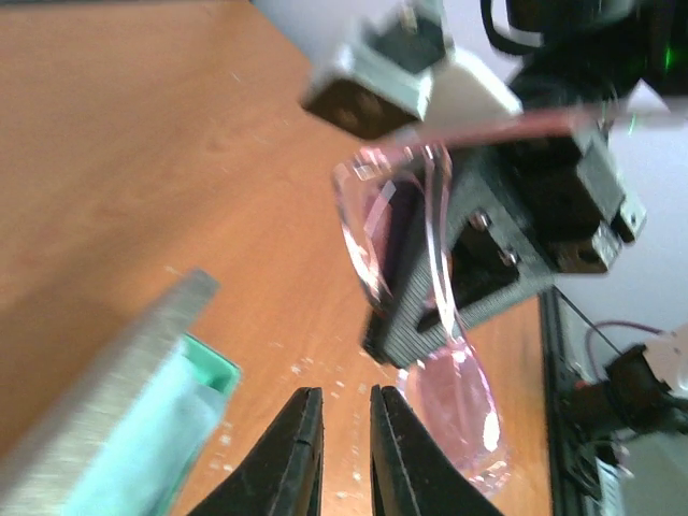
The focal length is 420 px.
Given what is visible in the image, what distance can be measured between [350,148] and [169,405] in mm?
444

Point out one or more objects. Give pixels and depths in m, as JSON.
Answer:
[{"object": "case", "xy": [118, 398], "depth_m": 0.172}, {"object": "sunglasses", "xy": [457, 403], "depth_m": 0.171}]

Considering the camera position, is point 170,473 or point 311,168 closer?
point 170,473

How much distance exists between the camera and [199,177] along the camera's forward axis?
1.268 ft

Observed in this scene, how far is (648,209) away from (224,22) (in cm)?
72.4

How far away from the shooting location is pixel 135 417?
23.9cm

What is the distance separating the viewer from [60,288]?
260mm

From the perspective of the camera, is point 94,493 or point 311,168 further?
point 311,168

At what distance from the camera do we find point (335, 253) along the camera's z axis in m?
0.450

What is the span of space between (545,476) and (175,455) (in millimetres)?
414

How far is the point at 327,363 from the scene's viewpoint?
0.360 m

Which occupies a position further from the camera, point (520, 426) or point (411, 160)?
point (520, 426)

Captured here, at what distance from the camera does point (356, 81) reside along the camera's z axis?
0.149 metres

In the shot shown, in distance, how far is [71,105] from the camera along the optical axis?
341 millimetres

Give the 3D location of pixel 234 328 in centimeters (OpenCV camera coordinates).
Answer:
(-8.1, 5.3, 32.2)

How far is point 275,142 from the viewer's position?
49.5 cm

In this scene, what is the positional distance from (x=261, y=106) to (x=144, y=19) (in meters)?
0.156

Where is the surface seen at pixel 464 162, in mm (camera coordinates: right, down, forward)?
(47, -36, 158)
